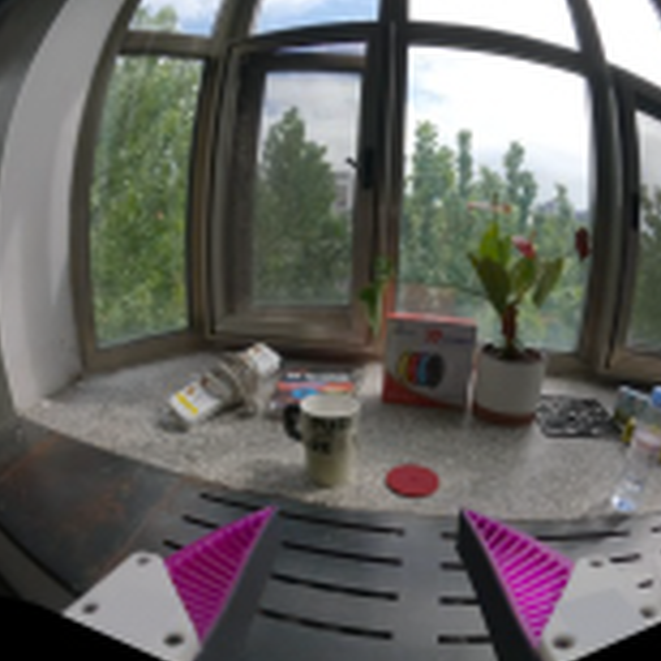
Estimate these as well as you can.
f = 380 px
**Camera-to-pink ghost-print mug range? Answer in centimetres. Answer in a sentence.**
I don't see the pink ghost-print mug anywhere in the frame.

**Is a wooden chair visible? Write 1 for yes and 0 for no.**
0

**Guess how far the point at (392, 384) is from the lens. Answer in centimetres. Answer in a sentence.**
I'd estimate 88 cm.

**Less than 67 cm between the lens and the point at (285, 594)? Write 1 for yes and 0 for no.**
1

